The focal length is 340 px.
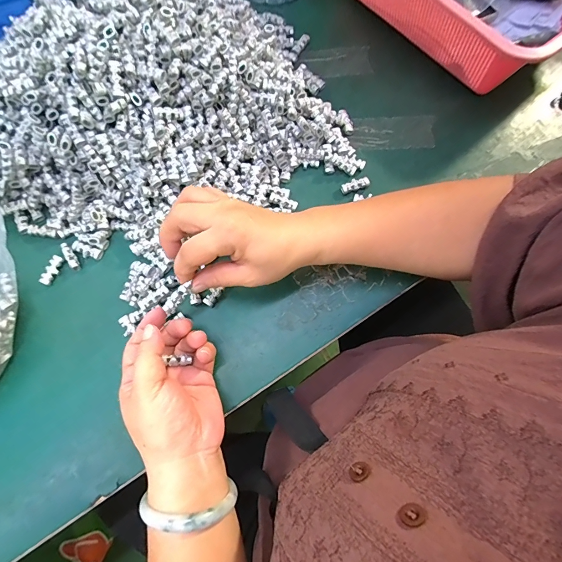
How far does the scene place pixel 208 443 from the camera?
0.25 m

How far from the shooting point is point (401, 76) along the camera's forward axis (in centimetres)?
40.9

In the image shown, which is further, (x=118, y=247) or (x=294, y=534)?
(x=118, y=247)

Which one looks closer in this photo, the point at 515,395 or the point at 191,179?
the point at 515,395

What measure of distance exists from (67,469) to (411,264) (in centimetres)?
35.0

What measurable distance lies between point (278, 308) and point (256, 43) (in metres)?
0.29

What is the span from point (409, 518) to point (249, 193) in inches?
11.61

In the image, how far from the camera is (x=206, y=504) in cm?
23.3

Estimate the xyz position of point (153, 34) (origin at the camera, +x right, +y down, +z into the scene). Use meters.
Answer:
(-0.120, -0.231, 0.316)

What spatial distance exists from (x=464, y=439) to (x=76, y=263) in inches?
13.95

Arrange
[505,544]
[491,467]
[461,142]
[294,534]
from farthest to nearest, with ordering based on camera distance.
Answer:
1. [461,142]
2. [294,534]
3. [491,467]
4. [505,544]

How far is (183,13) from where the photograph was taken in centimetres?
33.6

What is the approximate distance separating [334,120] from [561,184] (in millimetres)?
221

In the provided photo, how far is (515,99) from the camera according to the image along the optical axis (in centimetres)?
39.8

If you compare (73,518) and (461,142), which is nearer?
(73,518)

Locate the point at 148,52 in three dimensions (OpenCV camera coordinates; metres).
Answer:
(-0.125, -0.216, 0.319)

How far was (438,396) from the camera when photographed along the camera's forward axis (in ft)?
0.70

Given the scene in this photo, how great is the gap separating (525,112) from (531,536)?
434mm

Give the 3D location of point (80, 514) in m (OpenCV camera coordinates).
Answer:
(-0.167, 0.194, 0.280)

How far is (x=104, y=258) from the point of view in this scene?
34.5 cm

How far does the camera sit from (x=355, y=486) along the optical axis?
19.8 cm

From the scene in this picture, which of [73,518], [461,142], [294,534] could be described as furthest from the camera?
[461,142]

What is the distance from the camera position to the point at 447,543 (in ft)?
0.53
